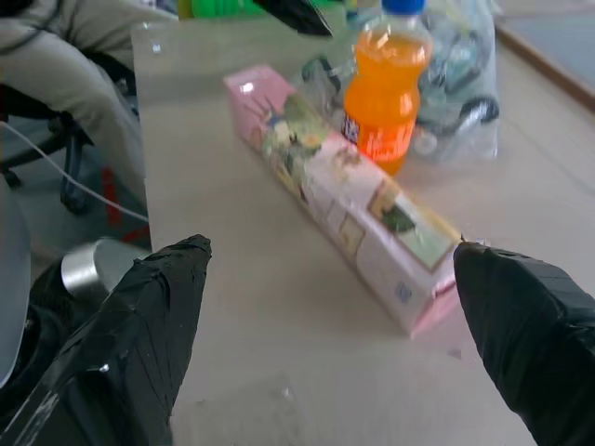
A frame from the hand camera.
Seen from the camera, point (479, 27) lies at a depth of 0.388 m.
Checking point (294, 429) against point (329, 165), the farther from the camera turns out to be point (329, 165).
The z-distance from the camera to point (99, 88) is 0.892 m.
Of point (48, 376) and point (520, 54), the camera is farther from point (520, 54).
The range from the camera to point (427, 383) is 0.222 m.
The direct distance between point (294, 429) and point (427, 383) works out to 0.085 m.
